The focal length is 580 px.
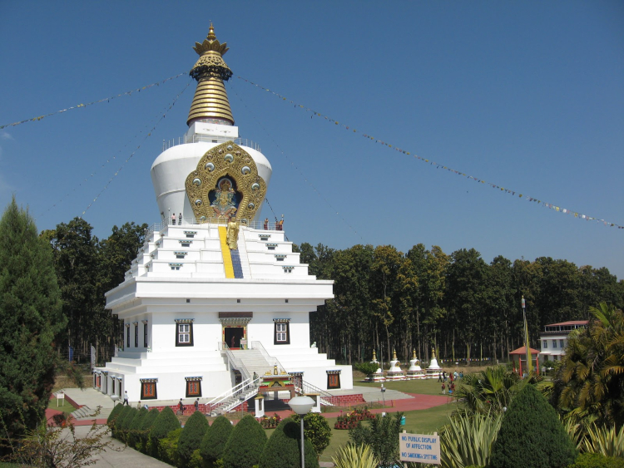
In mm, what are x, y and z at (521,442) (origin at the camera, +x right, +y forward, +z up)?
(3380, 9367, -3373)

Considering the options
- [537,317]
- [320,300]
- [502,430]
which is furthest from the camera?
[537,317]

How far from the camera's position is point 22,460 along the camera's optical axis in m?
11.3

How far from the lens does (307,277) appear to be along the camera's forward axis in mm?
33375

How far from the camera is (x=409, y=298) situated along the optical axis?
53344 mm

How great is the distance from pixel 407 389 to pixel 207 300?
47.0ft

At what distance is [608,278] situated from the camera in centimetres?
6788

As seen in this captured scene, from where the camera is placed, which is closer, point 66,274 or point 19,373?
point 19,373

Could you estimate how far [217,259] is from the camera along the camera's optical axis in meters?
31.9

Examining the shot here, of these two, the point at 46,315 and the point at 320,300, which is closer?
the point at 46,315

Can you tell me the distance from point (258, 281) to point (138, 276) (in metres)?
6.22

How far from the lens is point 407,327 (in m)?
54.5

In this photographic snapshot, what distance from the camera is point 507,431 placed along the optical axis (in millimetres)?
9547

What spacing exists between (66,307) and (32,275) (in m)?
39.2

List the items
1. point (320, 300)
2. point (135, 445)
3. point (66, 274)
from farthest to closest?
point (66, 274)
point (320, 300)
point (135, 445)

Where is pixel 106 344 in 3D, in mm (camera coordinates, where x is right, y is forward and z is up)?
(-20763, 58469, -11157)

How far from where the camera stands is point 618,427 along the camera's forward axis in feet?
37.9

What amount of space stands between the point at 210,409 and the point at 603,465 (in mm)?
18186

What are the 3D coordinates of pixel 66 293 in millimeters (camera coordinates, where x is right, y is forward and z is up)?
(-19795, 46688, -4823)

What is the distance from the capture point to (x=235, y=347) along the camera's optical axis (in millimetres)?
30750

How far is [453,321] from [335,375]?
32.2 meters

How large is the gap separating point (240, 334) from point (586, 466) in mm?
23420

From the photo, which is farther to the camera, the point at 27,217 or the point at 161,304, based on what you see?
the point at 161,304
